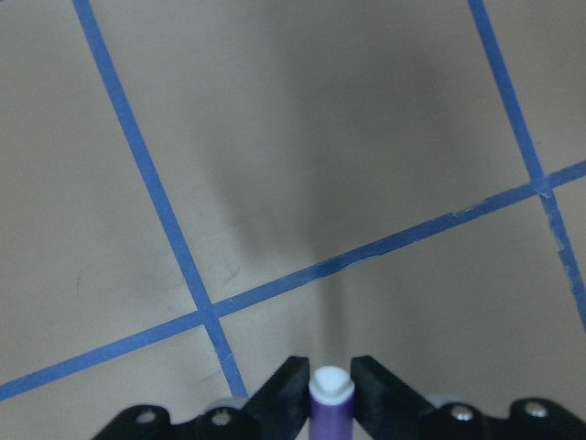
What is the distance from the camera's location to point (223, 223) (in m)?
0.279

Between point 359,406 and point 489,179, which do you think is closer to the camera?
point 359,406

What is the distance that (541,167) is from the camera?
0.284 metres

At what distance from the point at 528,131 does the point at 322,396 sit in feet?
0.793

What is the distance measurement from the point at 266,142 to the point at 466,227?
14.5 cm

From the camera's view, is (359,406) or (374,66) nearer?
(359,406)

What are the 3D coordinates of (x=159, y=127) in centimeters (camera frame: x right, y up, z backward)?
(-8.8, 6.1, -27.4)

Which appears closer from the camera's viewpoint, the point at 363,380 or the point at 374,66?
the point at 363,380

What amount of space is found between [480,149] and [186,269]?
0.210 metres

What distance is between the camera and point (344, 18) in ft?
0.904

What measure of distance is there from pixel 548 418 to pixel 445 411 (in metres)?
0.022

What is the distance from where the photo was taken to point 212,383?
283mm

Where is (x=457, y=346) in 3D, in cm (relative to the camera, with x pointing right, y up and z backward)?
(11.0, -8.4, -28.8)

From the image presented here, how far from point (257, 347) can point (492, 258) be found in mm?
168

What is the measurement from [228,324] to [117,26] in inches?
8.09

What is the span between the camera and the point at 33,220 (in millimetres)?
274

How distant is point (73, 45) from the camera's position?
0.886 feet

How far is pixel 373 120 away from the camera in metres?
0.279

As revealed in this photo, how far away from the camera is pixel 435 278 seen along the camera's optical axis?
285mm

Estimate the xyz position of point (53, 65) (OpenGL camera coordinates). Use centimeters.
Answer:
(-15.4, 10.0, -27.0)

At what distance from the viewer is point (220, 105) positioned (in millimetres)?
275
